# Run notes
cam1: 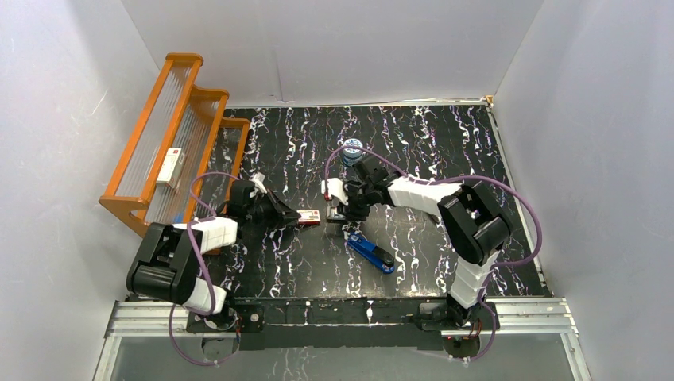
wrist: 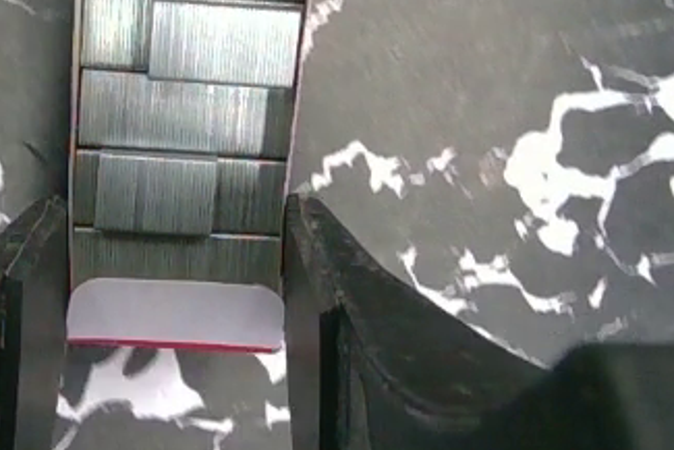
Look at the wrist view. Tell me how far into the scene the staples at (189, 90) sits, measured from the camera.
14.0 cm

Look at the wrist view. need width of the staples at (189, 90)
1.0 cm

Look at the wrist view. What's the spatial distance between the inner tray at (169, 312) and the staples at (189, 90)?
3.7 cm

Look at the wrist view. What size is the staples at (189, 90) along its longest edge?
2.8 cm

